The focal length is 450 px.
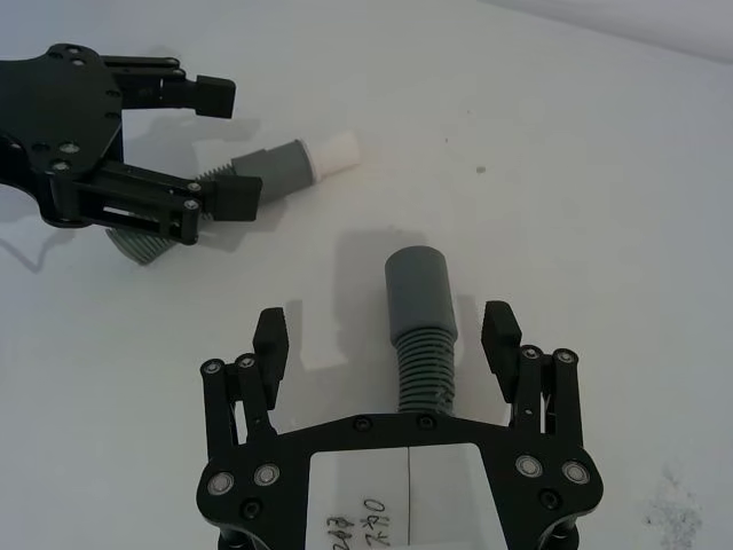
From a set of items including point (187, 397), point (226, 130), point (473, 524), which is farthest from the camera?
point (226, 130)

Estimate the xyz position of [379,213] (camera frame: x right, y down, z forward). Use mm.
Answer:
(8, -36, 262)

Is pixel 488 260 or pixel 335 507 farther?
pixel 488 260

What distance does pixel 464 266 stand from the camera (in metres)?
0.245

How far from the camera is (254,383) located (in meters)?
0.147

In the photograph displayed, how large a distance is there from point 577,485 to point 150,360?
0.645 feet

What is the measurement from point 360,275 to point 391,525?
155 mm

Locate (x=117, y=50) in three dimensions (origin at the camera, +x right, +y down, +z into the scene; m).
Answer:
(-0.196, -0.178, 0.353)

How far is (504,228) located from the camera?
252 mm

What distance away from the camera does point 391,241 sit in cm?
25.3

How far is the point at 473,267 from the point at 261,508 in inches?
6.84

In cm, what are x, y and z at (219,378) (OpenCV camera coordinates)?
(-4.8, 3.4, 14.8)

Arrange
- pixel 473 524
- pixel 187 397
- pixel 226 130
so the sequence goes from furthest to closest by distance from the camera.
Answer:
pixel 226 130, pixel 187 397, pixel 473 524

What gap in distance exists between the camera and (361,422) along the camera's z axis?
122 millimetres

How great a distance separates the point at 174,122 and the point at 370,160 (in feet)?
0.482

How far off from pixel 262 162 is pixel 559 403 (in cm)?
19.6

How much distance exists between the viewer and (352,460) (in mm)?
112

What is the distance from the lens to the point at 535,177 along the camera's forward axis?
26.6cm

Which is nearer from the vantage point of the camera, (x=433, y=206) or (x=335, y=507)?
(x=335, y=507)

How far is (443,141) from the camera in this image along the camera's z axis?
0.930 feet

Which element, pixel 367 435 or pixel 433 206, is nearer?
pixel 367 435

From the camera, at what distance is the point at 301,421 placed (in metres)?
0.212

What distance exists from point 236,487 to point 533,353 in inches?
4.11
